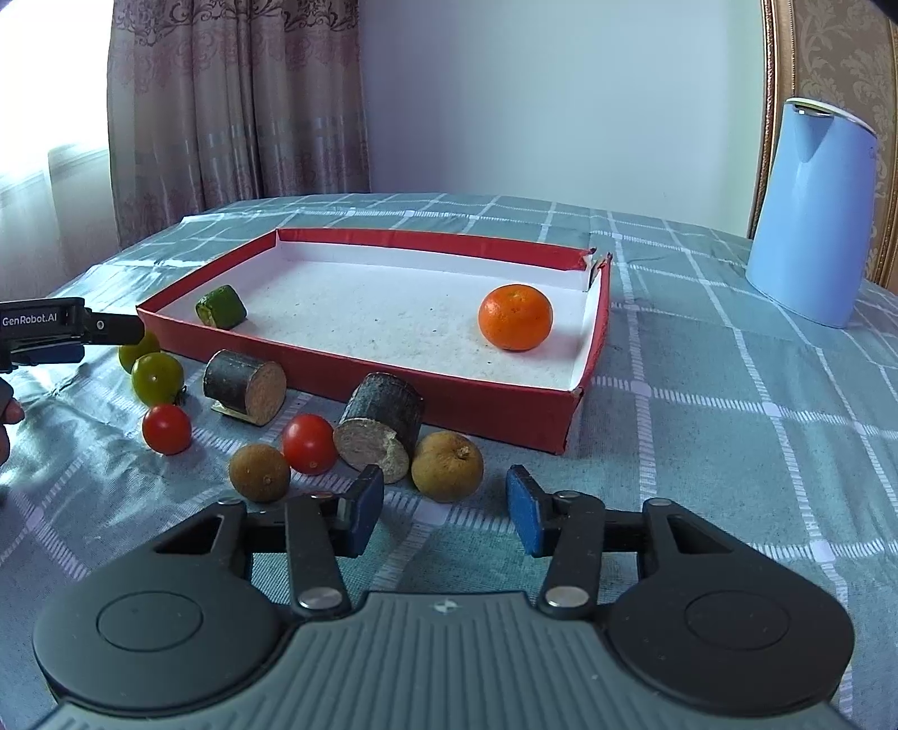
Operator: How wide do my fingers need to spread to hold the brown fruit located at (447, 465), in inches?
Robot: ~1.1 inches.
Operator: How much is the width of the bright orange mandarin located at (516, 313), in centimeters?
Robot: ~4.5 centimeters.
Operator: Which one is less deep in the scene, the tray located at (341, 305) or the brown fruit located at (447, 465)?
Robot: The brown fruit.
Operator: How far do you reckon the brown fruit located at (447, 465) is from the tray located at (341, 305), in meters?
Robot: ~0.196 meters.
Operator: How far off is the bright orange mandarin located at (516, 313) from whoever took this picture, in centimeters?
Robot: ~23.9 centimeters.
